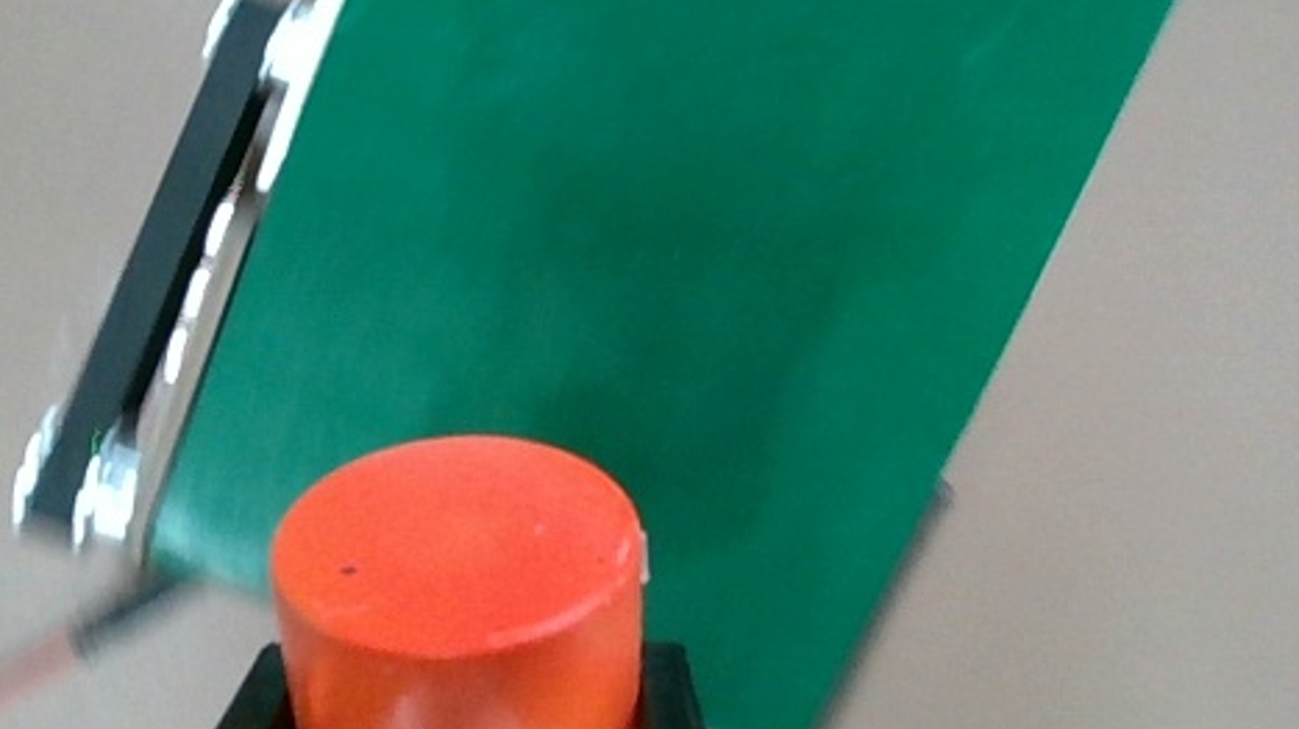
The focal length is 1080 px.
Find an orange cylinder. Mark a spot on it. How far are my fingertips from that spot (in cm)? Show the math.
Where the fingertips would meet: pixel (475, 701), depth ≈ 16.4 cm
Orange cylinder: pixel (457, 646), depth ≈ 11.4 cm
Forward = object depth - fingertip depth = 11.4 - 16.4 = -5.0 cm
Right of the fingertips ≈ 0.1 cm
Down from the fingertips ≈ -2.5 cm
Straight-line distance = √(forward² + right² + down²) = √((-5.0)² + 0.1² + (-2.5)²) = 5.6 cm
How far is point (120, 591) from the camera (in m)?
0.294
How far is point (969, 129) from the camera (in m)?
0.208
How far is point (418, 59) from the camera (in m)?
0.204
